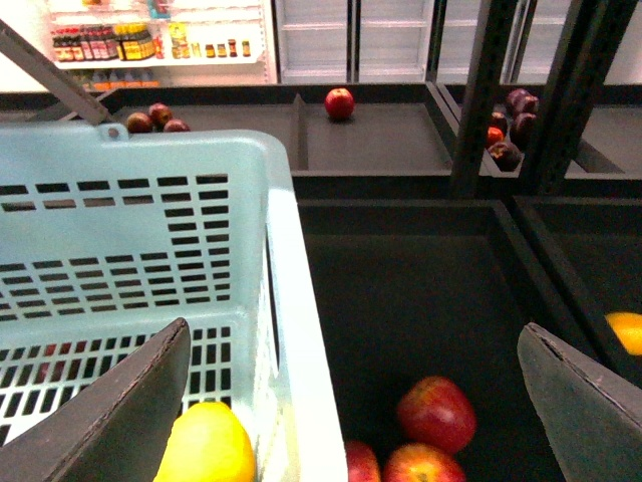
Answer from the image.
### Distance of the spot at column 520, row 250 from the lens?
67.0 cm.

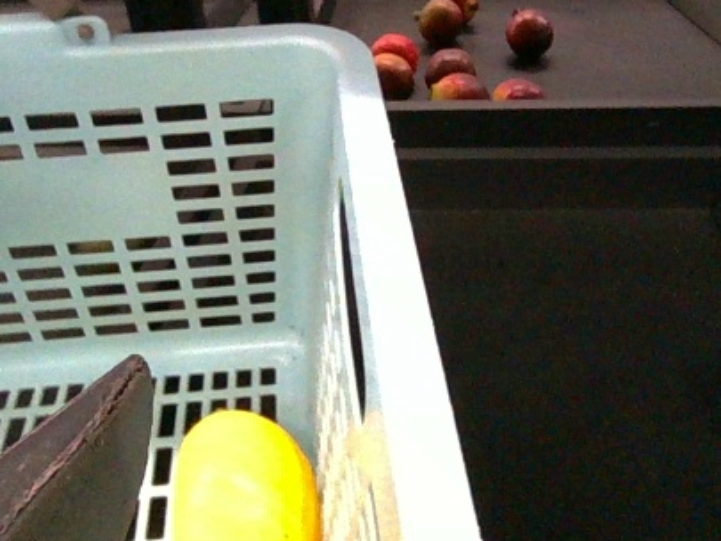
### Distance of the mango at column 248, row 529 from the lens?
27.0 cm.

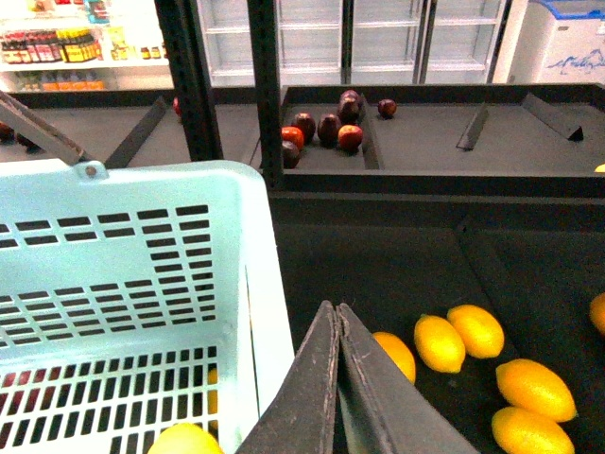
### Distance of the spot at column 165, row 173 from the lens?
28.2 cm.

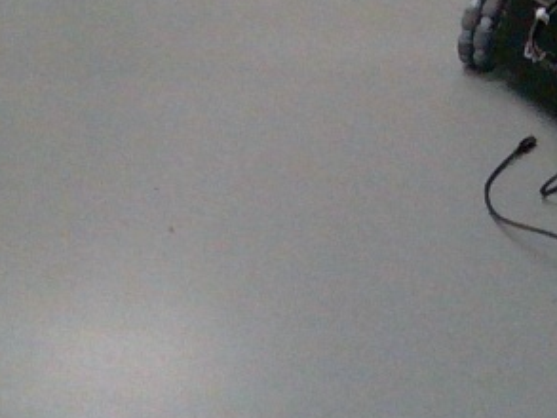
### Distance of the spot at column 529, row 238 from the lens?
90.7 cm.

